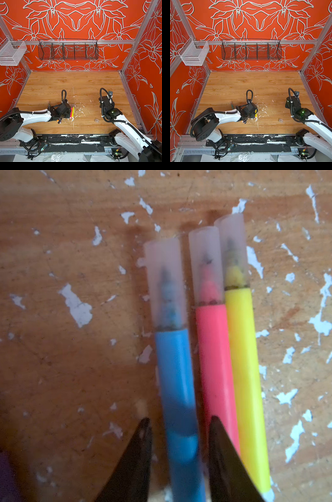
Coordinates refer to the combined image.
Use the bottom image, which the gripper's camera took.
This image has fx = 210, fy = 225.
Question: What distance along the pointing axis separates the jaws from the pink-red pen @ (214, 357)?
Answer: Still 1.8 centimetres.

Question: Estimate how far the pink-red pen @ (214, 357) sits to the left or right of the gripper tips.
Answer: 2.0 centimetres right, more or less.

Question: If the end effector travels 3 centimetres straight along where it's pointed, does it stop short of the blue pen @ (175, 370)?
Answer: No.

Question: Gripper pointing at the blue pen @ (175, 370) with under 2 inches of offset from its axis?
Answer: Yes.

